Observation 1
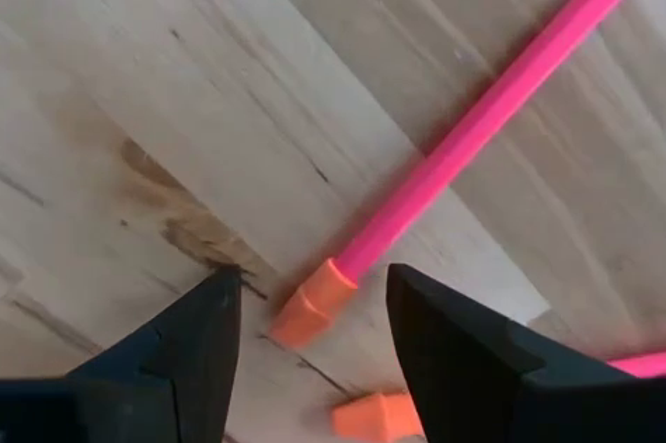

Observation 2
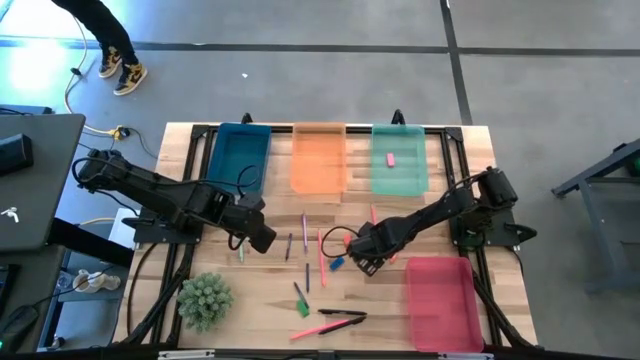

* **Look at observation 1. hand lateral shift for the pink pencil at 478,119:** right 3.4 centimeters
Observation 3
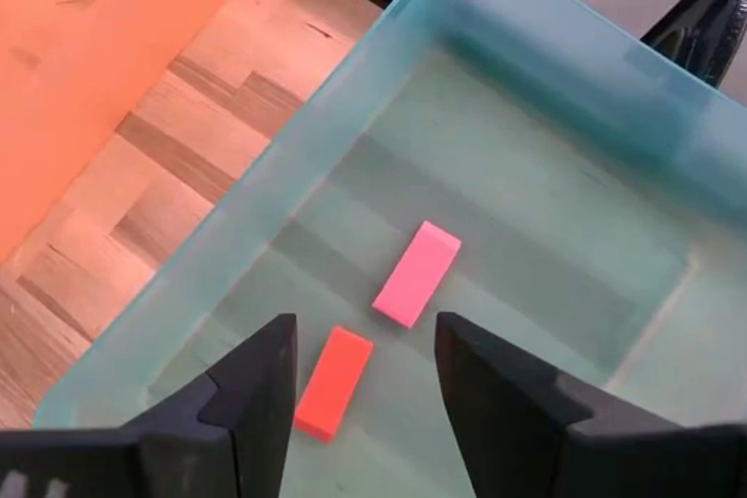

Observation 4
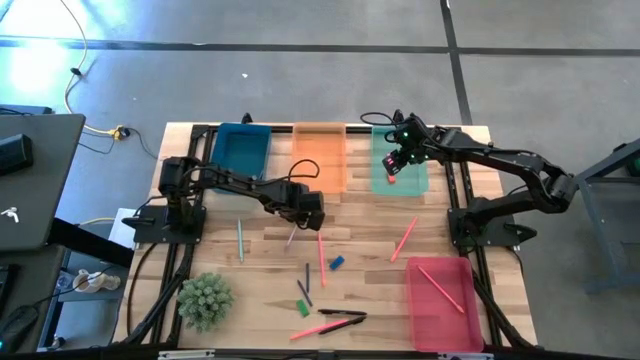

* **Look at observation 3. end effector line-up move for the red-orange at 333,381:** left 0.8 centimeters; down 7.3 centimeters
